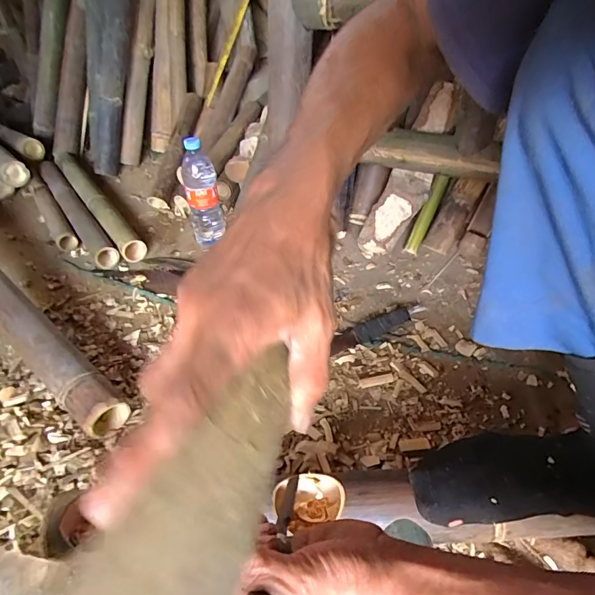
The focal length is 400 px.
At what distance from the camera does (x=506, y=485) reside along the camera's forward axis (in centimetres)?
39.5

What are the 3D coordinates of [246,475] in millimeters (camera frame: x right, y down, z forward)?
(-23, 80, 182)

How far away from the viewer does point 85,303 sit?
811 millimetres

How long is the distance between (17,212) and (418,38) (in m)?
1.187

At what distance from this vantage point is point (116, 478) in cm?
16.1

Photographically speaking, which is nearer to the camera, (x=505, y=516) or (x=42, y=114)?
(x=505, y=516)

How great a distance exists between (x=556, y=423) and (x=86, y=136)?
147.1 centimetres

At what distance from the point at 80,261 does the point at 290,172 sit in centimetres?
82.8

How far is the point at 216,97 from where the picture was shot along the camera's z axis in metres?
1.216

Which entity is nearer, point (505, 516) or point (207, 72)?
point (505, 516)

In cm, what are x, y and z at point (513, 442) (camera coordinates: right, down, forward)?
(23.4, 15.8, 43.9)

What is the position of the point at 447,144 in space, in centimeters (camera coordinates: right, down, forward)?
(23.5, -23.9, 63.2)

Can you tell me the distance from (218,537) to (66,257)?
933mm

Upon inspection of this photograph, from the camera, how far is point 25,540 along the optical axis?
50.3cm

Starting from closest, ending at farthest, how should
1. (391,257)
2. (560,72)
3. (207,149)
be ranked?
1. (560,72)
2. (391,257)
3. (207,149)

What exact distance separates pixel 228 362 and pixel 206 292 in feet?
0.139

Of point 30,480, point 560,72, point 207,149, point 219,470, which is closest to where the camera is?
point 219,470

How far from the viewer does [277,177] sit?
0.252 metres

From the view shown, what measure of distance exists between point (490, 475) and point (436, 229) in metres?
0.503

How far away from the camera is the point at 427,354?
65.6 cm

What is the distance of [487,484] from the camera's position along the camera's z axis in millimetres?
403

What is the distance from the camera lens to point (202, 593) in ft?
0.480

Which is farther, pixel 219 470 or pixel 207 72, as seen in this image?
pixel 207 72
